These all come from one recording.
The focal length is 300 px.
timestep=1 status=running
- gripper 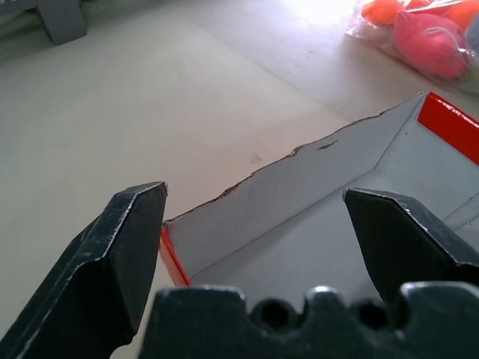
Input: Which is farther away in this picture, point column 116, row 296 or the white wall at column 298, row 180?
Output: the white wall at column 298, row 180
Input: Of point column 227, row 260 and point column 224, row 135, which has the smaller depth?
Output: point column 227, row 260
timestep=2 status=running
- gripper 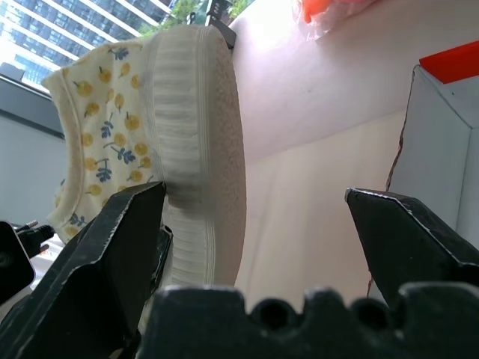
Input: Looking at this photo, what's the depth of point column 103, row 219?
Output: roughly 6.8cm
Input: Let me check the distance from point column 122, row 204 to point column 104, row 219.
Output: roughly 0.6cm
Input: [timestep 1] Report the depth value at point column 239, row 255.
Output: roughly 18.7cm
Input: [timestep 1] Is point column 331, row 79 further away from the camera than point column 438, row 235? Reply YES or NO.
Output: YES
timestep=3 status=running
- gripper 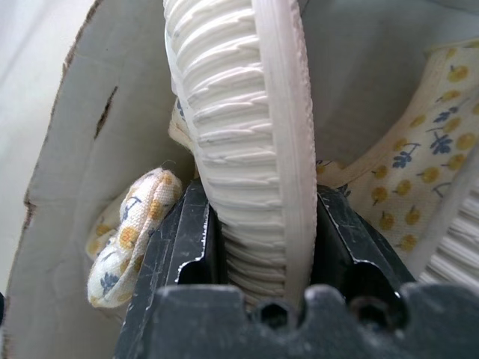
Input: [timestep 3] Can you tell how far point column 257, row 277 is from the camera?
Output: roughly 6.9cm
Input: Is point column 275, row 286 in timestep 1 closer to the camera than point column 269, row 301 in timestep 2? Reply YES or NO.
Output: NO
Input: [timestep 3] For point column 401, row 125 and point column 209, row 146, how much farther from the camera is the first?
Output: roughly 2.6cm
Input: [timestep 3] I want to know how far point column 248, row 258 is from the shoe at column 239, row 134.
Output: roughly 2.8cm
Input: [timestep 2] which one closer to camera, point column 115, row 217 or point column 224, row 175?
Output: point column 115, row 217
